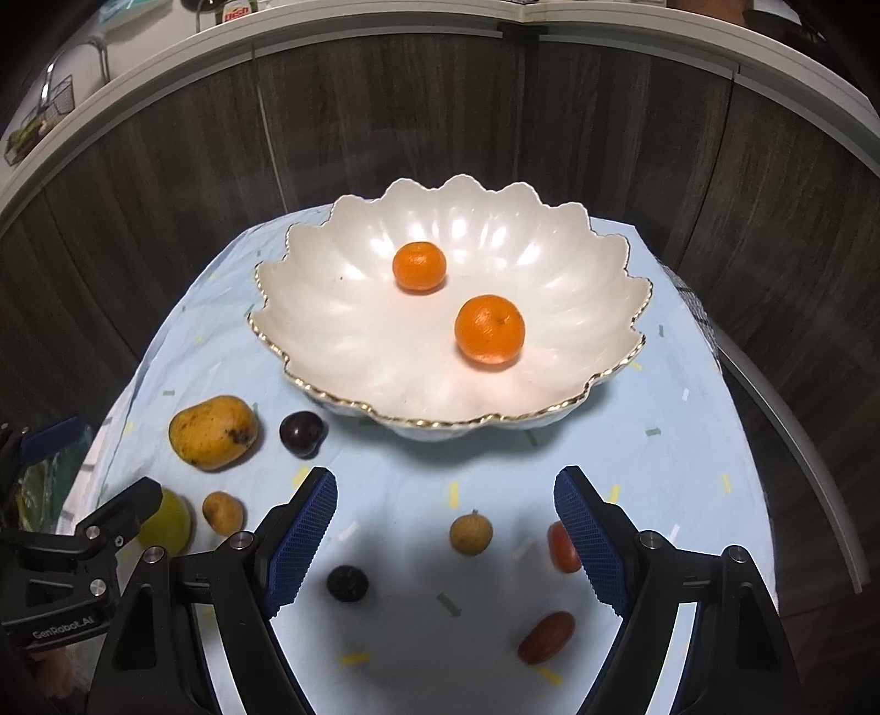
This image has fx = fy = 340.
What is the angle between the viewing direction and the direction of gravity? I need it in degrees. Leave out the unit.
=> 42
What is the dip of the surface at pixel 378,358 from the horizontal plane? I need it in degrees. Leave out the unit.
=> 3
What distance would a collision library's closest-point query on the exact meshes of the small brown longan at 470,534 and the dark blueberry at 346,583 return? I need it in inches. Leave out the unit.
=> 2
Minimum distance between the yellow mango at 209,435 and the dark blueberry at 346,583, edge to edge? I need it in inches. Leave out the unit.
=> 4
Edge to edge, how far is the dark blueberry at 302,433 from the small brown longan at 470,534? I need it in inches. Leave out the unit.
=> 4
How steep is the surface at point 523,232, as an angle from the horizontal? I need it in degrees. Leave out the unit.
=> 49
